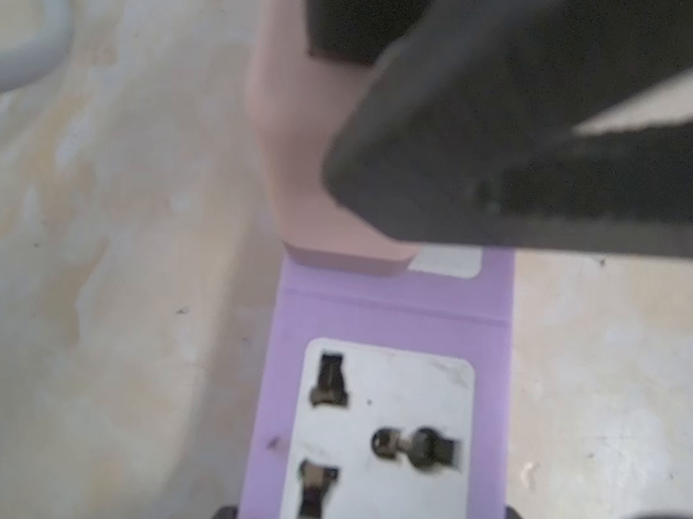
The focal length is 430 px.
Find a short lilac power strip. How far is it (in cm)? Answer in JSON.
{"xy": [417, 331], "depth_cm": 7.8}
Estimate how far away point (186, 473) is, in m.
0.099
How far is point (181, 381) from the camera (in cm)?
10.4
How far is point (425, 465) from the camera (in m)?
0.072
